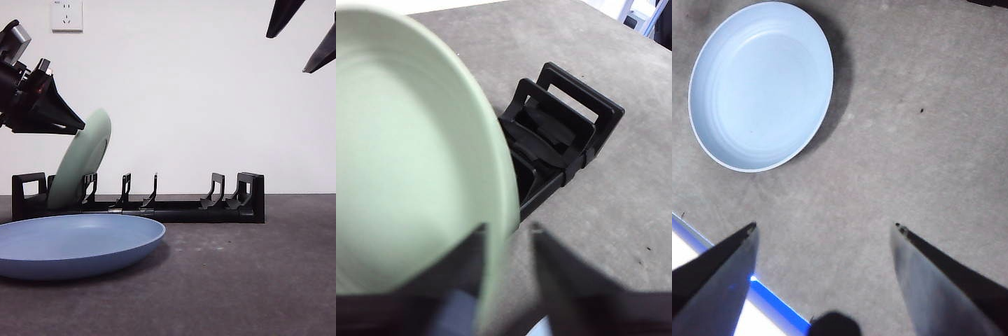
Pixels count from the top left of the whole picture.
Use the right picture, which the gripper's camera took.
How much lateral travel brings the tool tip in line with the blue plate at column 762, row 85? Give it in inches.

3.3in to the left

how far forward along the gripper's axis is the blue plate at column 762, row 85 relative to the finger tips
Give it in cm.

about 29.0cm

